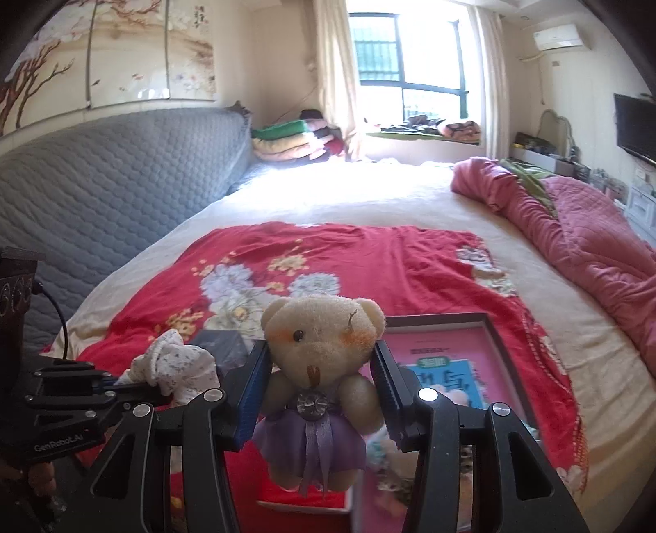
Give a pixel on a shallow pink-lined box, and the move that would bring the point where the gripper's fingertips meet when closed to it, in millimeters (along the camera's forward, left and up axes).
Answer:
(455, 349), offset (202, -196, -65)

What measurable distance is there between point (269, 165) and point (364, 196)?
1.02 meters

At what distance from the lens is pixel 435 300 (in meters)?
0.43

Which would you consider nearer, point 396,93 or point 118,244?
point 118,244

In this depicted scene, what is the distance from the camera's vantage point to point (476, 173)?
0.85 metres

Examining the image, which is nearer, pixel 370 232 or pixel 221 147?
pixel 370 232

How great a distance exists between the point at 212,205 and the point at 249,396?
3.959 feet

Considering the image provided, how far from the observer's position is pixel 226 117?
1381 mm

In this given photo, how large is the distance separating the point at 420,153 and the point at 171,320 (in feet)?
9.55

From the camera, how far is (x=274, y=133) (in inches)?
67.18

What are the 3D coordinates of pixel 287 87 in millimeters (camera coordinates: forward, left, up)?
(2181, 400, 2142)

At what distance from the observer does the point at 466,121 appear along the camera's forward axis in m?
2.18

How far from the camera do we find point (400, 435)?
6.6 centimetres

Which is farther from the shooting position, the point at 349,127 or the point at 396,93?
the point at 396,93

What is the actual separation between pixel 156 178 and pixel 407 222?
3.282ft

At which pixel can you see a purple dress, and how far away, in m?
(290, 437), 0.088 m

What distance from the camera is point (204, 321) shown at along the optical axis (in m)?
0.43

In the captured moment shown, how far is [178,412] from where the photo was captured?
0.07 m

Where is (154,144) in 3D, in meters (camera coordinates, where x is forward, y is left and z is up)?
(0.800, 0.732, 0.594)

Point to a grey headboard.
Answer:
[102,184]
